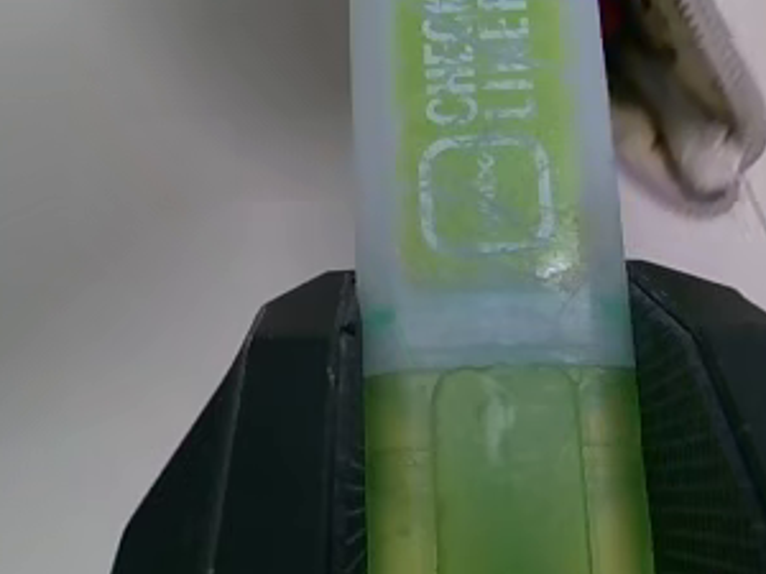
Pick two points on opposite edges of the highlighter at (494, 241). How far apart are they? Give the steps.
Real size ≈ 2.3 cm
Edge pixels: (355, 245), (620, 238)
Apparent size = √((620 − 355)² + (245 − 238)²) = 265 px
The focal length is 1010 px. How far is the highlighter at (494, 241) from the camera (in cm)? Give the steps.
Depth = focal length × real size ÷ apparent size = 1010 × 2.3 ÷ 265 = 8.8 cm
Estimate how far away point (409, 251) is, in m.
0.09
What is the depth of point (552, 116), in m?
0.09
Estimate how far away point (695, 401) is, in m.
0.07
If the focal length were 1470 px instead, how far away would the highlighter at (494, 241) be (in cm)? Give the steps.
Depth = focal length × real size ÷ apparent size = 1470 × 2.3 ÷ 265 = 12.8 cm
